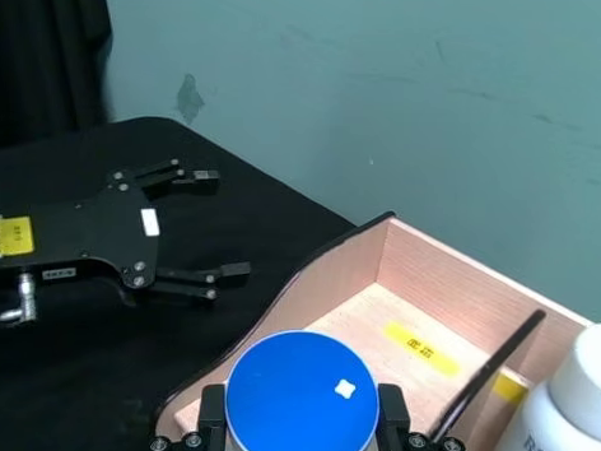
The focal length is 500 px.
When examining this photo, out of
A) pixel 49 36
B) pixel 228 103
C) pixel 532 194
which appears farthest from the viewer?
pixel 49 36

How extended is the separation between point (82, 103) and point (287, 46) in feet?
1.551

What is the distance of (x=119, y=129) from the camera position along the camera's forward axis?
752 millimetres

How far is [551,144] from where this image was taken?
0.404 m

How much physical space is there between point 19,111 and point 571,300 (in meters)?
0.870

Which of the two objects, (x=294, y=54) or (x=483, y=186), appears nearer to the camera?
(x=483, y=186)

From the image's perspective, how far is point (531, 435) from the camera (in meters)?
0.185

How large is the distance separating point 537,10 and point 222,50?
39.5 centimetres

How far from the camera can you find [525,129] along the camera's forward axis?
41.5cm

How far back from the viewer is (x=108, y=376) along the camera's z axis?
14.51 inches

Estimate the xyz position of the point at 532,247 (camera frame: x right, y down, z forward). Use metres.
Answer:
(0.202, 0.020, 0.444)

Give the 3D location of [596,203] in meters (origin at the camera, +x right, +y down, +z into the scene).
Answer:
(0.228, -0.017, 0.395)

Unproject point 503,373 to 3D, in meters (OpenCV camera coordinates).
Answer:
(0.098, 0.072, 0.244)

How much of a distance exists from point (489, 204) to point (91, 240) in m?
0.341

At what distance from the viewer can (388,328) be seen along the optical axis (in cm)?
32.3

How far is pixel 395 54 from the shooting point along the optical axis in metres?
0.476

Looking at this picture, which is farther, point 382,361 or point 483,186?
point 483,186

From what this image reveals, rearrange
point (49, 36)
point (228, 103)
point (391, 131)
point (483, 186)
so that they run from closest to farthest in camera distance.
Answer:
point (483, 186), point (391, 131), point (228, 103), point (49, 36)

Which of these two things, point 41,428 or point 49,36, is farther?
point 49,36

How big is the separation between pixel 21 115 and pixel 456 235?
29.83 inches

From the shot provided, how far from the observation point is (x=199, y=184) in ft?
1.131

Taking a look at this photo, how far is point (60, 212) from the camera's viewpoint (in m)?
0.290

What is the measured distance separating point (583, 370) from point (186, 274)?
0.206 metres
